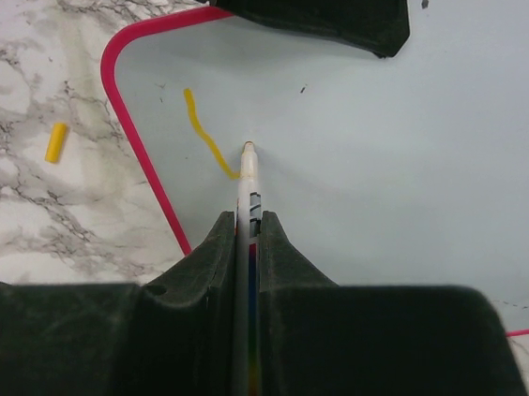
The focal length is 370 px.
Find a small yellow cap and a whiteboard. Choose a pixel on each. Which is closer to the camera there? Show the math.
Small yellow cap: pixel (59, 131), depth ≈ 38.5 cm
Whiteboard: pixel (413, 166), depth ≈ 19.6 cm
Comparison: 19.6 < 38.5
Closer to the camera: whiteboard
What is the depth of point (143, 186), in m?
0.38
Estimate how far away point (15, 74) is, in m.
0.40
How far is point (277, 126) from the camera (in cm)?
17.7
